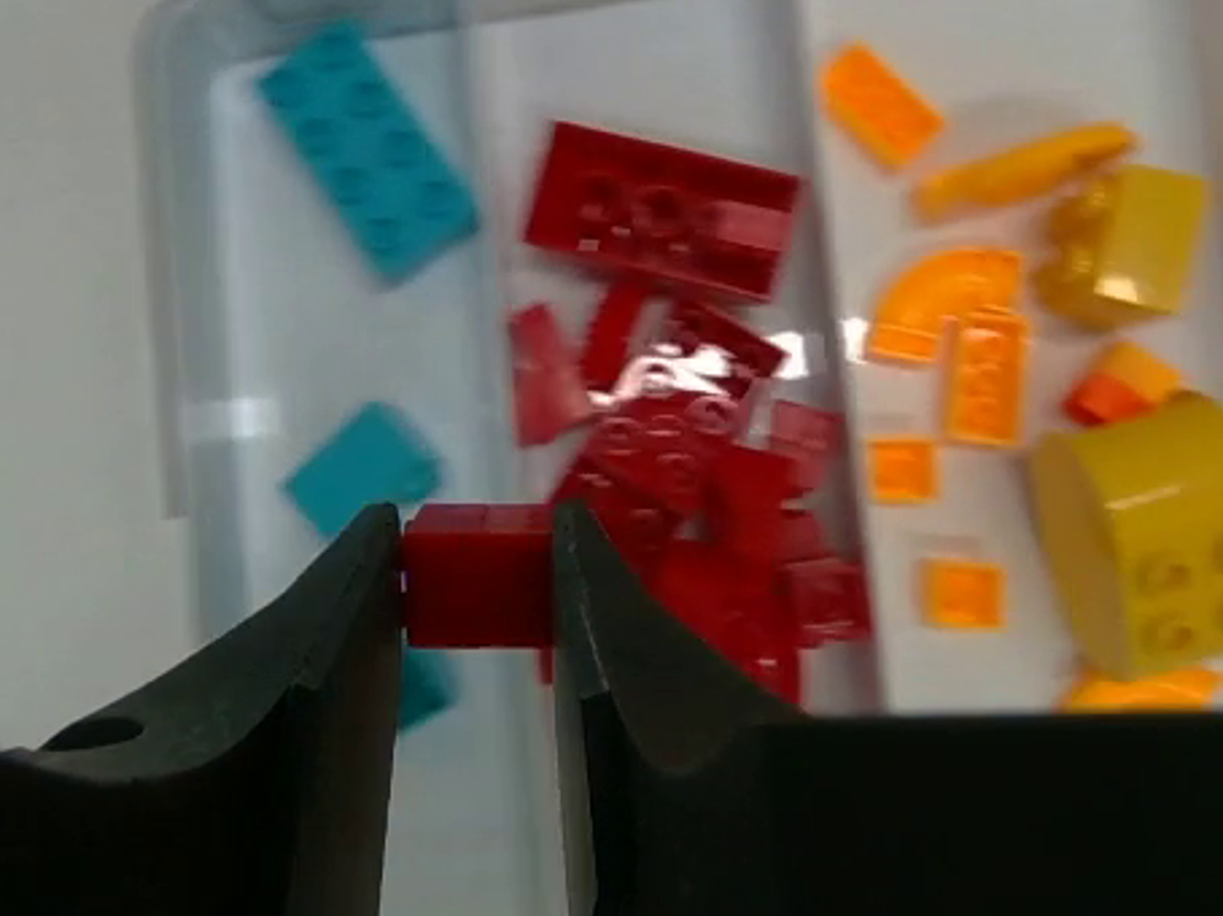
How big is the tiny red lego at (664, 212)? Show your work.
Actual size ≈ 6.1 cm
Endpoints: (538, 184), (785, 239)
Apparent size = √((785 − 538)² + (239 − 184)²) = 253 px
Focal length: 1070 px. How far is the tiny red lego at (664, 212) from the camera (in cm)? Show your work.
Depth = focal length × actual size ÷ apparent size = 1070 × 6.1 ÷ 253 = 25.8 cm
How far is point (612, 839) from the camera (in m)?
0.062
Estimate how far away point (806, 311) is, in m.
0.271
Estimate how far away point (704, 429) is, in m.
0.253
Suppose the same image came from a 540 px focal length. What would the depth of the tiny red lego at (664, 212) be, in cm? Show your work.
Depth = focal length × actual size ÷ apparent size = 540 × 6.1 ÷ 253 = 13.0 cm
